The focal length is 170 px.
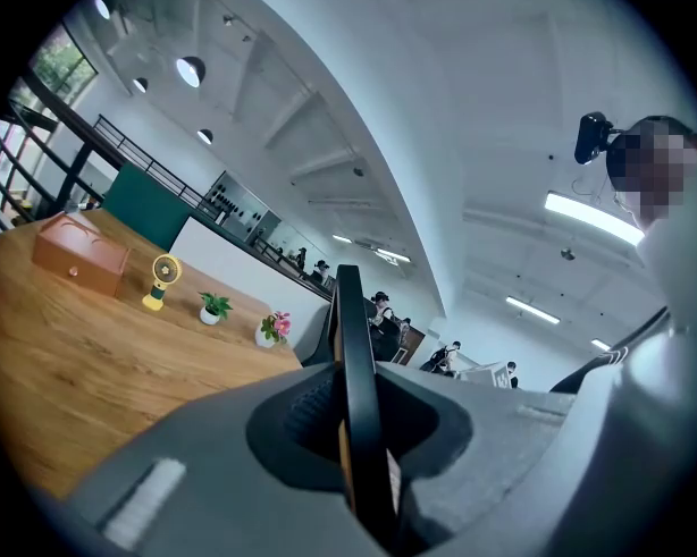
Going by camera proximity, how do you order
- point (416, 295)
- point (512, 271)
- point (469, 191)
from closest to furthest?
point (469, 191) < point (512, 271) < point (416, 295)

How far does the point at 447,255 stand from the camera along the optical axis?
9.018 feet

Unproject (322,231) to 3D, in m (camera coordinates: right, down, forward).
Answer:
(-0.894, -1.626, 5.834)

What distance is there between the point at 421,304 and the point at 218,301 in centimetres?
485.8

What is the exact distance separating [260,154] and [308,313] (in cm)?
550.9

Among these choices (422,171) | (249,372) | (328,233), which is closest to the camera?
(249,372)

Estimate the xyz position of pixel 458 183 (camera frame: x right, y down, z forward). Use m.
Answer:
(1.644, -1.442, 2.116)

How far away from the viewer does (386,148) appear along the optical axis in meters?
1.186

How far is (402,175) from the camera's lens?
140.6 cm

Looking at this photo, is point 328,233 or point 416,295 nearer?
point 416,295

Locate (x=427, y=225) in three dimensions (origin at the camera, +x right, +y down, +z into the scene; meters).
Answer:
(0.975, -0.663, 1.956)

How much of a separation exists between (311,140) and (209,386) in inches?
169.68

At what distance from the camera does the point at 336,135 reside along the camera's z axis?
268.1cm

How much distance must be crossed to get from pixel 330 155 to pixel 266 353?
13.309 feet

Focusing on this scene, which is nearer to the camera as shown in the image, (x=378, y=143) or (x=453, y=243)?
(x=378, y=143)

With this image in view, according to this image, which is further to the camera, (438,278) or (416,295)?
(416,295)

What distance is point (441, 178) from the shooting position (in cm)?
182.2

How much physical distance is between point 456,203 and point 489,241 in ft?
3.603

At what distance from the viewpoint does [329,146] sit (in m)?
3.053

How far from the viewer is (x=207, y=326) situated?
43.4 cm

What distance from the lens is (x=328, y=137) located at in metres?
2.818

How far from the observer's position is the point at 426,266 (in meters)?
2.457

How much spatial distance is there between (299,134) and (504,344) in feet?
22.243
